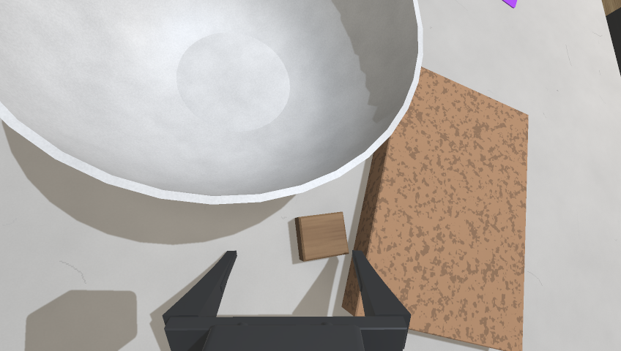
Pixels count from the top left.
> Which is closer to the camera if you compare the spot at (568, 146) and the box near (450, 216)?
The box near (450, 216)
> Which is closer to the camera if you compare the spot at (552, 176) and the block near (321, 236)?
The block near (321, 236)
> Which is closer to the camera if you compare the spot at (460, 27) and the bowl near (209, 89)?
The bowl near (209, 89)
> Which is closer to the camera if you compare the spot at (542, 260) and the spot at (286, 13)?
The spot at (286, 13)
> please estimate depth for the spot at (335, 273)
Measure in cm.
~17.6 centimeters
